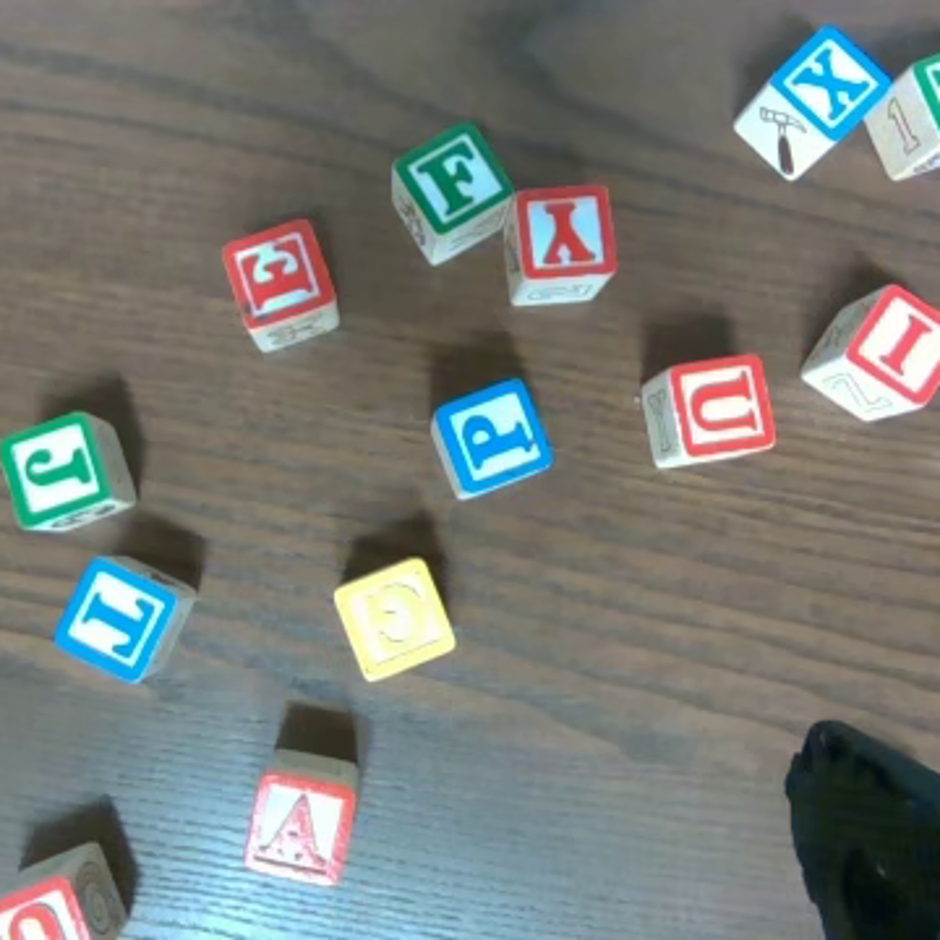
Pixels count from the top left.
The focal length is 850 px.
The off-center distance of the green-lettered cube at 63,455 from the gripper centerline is 97 millimeters to the left.
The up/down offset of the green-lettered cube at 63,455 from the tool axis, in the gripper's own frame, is 40 millimeters down.
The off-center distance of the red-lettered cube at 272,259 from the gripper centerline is 32 millimeters to the left.
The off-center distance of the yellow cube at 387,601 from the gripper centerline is 5 millimeters to the right.
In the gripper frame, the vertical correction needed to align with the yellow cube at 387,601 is 79 millimeters down.
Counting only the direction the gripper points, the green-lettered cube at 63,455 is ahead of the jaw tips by 170 millimeters.
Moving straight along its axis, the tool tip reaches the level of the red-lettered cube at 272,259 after 203 millimeters.
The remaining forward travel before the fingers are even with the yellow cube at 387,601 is 147 millimeters.
